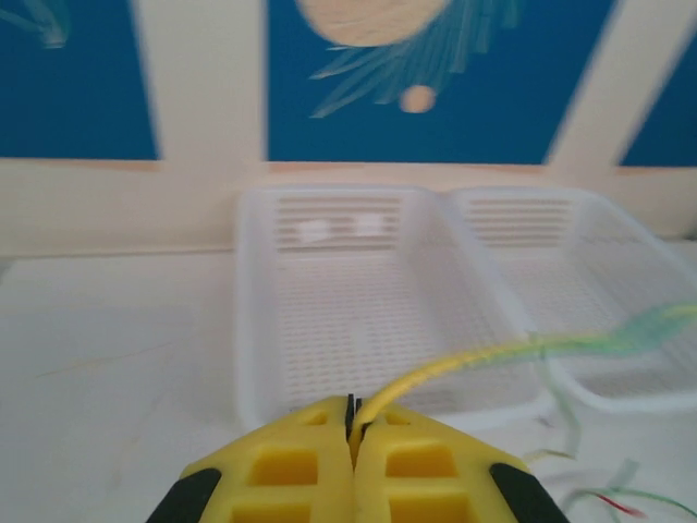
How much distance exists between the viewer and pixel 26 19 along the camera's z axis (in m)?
0.404

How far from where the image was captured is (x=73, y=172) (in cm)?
50.5

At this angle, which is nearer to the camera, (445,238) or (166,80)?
(166,80)

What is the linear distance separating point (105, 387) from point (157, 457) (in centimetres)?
9.7

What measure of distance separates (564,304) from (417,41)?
390 mm

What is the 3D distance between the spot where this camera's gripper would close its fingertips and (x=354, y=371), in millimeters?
377

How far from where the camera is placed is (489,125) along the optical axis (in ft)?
1.889

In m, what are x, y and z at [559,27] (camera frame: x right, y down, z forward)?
(0.252, -0.279, 0.508)

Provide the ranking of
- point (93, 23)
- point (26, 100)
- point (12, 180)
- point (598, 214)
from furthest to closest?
point (598, 214), point (12, 180), point (26, 100), point (93, 23)

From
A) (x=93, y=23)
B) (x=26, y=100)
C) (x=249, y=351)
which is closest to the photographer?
(x=249, y=351)

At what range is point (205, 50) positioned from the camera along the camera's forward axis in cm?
45.0

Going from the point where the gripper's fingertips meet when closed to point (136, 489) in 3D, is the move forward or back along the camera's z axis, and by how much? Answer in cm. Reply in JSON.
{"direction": "forward", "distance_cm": 25.8}

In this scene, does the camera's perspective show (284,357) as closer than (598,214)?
Yes

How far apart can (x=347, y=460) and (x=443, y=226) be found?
490mm

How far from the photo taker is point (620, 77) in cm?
56.7

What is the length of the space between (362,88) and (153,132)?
0.250 metres

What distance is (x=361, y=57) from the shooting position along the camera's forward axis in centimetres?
48.6

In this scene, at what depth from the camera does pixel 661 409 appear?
1.164 feet

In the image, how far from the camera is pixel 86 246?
0.569 meters

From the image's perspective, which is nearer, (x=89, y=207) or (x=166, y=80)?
(x=166, y=80)

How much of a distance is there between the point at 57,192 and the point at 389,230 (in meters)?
0.421

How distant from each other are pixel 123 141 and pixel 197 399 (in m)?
0.306

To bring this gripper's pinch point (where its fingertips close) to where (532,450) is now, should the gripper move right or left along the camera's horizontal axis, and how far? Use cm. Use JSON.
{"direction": "right", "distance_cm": 17.9}

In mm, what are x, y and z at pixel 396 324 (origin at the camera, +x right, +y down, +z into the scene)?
(58, 76, 518)

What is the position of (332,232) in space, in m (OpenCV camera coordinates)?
(-0.022, -0.038, 0.582)

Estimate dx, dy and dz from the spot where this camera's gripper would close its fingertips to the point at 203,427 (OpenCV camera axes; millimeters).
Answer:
(-138, 121, 305)

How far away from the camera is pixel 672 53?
1.838 feet
